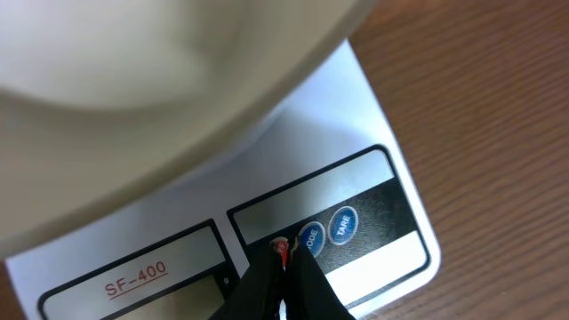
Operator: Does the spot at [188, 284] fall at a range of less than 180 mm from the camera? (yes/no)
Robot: yes
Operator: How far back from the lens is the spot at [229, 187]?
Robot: 109 mm
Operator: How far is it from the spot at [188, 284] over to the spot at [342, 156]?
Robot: 76 mm
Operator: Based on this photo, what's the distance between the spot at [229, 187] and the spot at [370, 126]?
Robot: 60 mm
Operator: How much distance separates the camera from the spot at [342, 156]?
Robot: 113 mm
